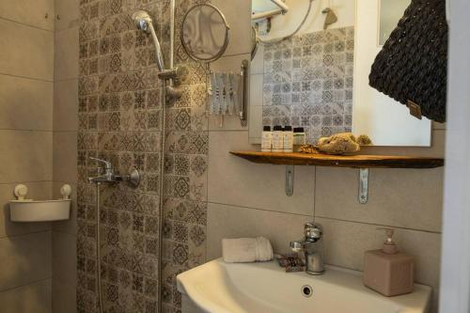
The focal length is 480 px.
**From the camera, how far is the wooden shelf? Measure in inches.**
43.4 inches

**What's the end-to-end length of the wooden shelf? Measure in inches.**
19.3 inches

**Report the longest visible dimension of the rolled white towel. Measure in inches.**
5.3 inches

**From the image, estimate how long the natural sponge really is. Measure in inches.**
5.1 inches

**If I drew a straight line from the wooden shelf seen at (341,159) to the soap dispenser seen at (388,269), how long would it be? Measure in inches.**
10.5 inches

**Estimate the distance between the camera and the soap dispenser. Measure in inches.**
41.7 inches

